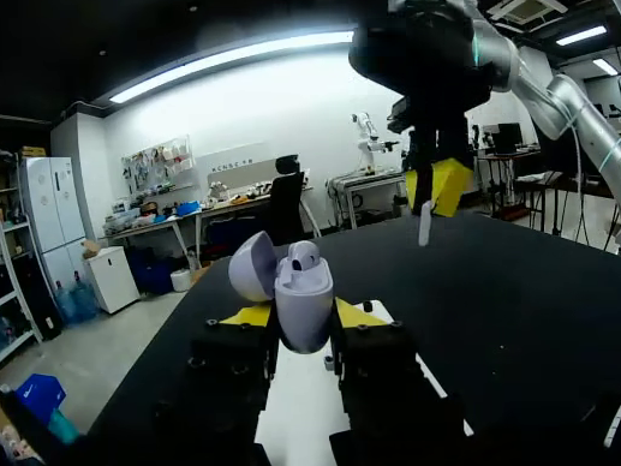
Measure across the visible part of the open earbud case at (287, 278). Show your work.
Actual size ≈ 4.7 cm
Edge pixels: (250, 239), (326, 321)
Apparent size = √((326 − 250)² + (321 − 239)²) = 112 px
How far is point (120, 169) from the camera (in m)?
2.942
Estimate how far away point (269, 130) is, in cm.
304.4
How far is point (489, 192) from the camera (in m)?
3.082
